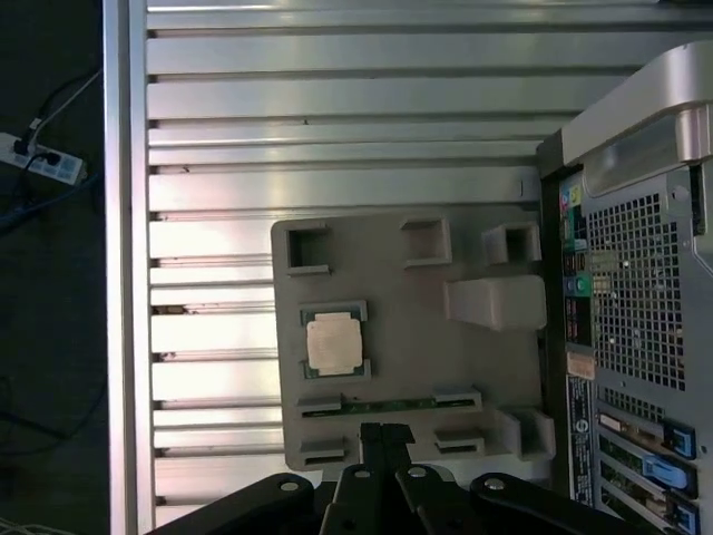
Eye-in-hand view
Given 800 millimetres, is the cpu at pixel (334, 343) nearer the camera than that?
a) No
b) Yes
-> b) Yes
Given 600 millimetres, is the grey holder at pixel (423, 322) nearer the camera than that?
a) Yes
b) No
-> a) Yes
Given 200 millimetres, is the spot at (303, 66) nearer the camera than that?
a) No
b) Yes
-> a) No
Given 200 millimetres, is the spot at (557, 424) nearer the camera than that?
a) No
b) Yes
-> a) No
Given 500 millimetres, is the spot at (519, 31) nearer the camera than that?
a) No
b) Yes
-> b) Yes
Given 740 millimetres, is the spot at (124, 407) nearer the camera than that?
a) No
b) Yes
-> b) Yes
